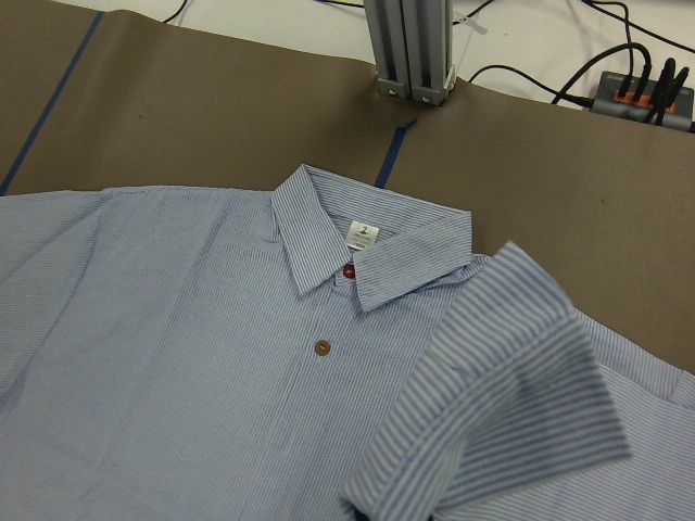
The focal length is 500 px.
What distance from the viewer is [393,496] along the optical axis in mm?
130

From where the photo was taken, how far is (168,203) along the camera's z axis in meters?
0.497

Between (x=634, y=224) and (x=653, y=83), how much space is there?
0.200m

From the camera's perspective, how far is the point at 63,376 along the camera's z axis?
46.2 centimetres

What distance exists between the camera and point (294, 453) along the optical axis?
403mm

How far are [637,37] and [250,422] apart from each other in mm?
574

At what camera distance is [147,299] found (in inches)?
18.47

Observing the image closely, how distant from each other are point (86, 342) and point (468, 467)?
428 millimetres

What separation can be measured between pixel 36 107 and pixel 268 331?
1.283 feet

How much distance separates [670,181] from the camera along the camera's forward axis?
0.414m

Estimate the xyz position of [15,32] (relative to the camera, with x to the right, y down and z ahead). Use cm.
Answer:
(-40.7, -27.8, 61.0)

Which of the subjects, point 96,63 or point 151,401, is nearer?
point 151,401

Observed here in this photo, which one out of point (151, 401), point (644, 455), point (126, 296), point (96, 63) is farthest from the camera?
point (96, 63)

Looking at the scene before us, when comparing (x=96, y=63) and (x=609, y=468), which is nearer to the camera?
(x=609, y=468)

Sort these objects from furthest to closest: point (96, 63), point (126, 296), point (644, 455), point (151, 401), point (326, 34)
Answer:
point (326, 34) → point (96, 63) → point (126, 296) → point (151, 401) → point (644, 455)

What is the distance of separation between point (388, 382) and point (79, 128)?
0.429 m

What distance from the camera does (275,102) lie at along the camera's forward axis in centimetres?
50.9

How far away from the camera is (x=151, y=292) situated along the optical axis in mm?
471

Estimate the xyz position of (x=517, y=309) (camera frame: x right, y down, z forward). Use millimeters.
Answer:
(46, 14, 138)

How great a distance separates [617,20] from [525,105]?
227mm

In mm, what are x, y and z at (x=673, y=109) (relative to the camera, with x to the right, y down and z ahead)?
(323, -149, 497)

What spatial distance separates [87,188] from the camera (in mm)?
522

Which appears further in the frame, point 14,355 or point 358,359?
point 14,355
